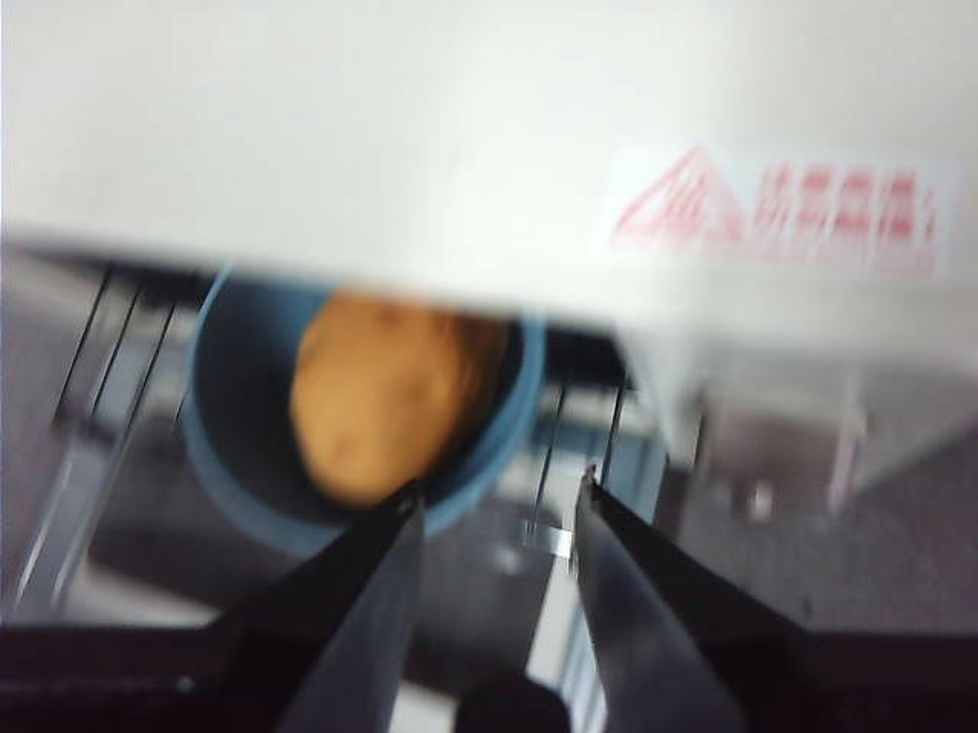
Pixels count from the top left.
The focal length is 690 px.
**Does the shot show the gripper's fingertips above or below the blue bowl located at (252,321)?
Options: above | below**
below

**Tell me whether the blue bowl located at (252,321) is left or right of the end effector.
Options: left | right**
left

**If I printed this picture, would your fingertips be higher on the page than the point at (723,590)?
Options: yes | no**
yes

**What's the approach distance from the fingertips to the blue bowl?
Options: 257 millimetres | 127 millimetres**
127 millimetres

